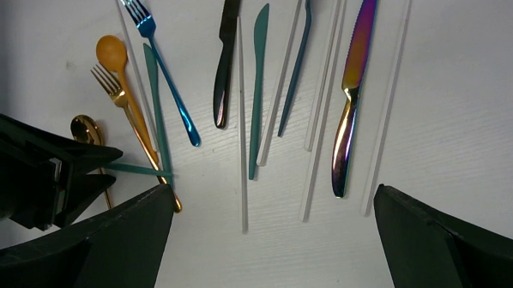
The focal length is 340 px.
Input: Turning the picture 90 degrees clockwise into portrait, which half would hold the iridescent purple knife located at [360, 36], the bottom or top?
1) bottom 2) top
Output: 1
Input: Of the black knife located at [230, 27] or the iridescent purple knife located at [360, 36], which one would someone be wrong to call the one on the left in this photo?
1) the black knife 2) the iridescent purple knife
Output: 2
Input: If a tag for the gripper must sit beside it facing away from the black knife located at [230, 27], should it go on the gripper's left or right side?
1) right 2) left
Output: 1
